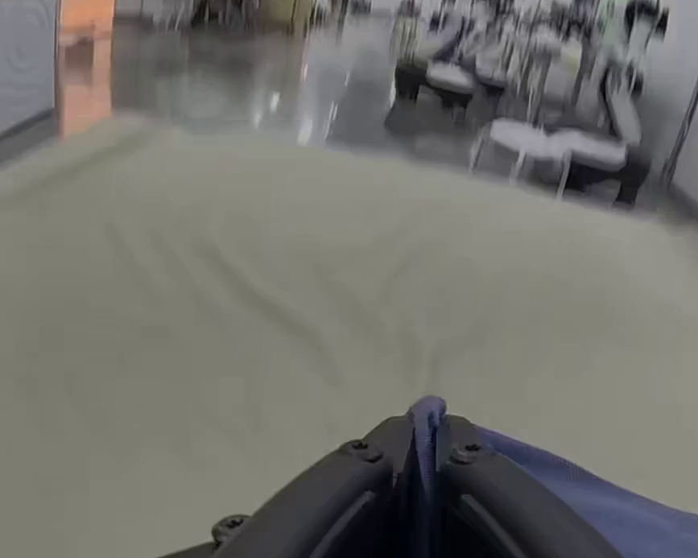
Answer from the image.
1. Please give distance of the spot at (36, 133) from the spot at (515, 260). (in m) Digits only.
2.54
2. Guess how far the spot at (617, 105) is from the lens. (in m) Digits only.
2.26
3. Answer this for the image: the spot at (446, 382) closer to the camera than the spot at (36, 133)?
Yep.
4. The spot at (446, 382) and the spot at (507, 33): distance? (in m) Digits only.
4.85
5. Work out how far the spot at (279, 208) is from the camera's viewpoint. (in m) Digits only.
0.74
